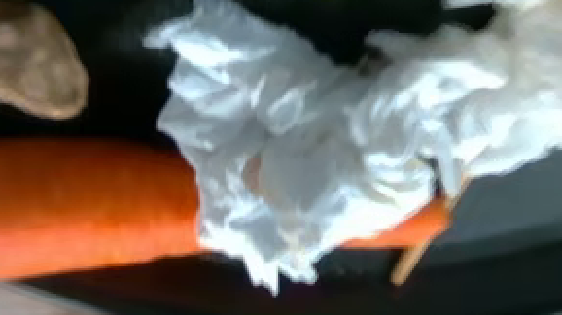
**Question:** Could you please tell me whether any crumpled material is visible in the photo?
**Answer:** Yes, there is.

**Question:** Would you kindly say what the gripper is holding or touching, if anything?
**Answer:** No gripper is clearly visible, so I can't tell.

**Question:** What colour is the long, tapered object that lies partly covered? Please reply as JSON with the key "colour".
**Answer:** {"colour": "orange"}

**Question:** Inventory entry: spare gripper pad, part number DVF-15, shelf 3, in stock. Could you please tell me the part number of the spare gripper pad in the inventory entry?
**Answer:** DVF-15

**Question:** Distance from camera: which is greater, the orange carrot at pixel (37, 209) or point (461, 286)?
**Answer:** Point (461, 286)

